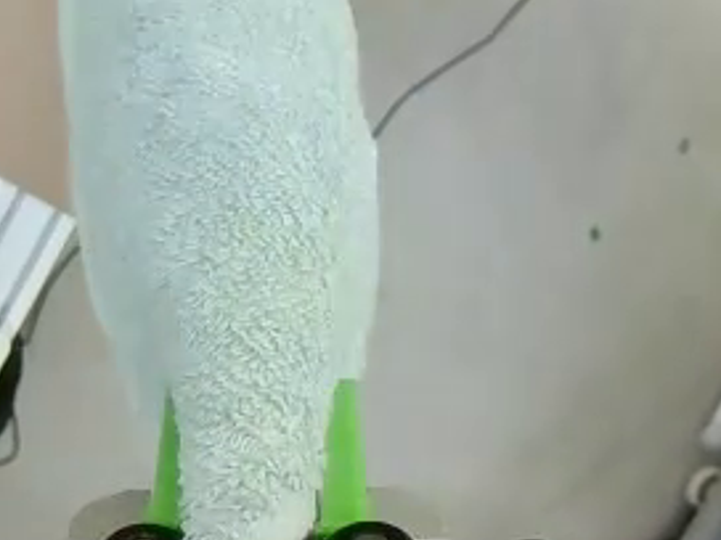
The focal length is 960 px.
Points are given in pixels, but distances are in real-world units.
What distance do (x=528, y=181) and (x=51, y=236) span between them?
3.584 feet

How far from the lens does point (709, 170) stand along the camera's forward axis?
1.743 meters

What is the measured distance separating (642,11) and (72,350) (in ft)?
3.702

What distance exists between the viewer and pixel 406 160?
1550mm

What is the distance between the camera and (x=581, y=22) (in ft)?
5.255

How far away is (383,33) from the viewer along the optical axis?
1.498 m

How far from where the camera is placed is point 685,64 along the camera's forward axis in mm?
1684

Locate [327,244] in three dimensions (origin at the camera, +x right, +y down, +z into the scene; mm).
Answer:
(-5, -4, 147)

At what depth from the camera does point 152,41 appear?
6.10 inches

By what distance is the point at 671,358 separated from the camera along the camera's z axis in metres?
1.797

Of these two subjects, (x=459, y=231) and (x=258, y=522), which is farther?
(x=459, y=231)

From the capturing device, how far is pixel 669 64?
167.3 centimetres

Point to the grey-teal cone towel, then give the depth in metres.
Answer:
(216, 191), 0.144 metres

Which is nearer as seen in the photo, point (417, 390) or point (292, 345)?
point (292, 345)

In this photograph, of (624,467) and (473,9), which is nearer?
(473,9)

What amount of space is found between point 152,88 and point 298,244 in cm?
3.6

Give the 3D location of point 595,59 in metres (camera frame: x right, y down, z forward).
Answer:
(0.415, -0.359, 1.624)

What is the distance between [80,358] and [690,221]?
1118 mm
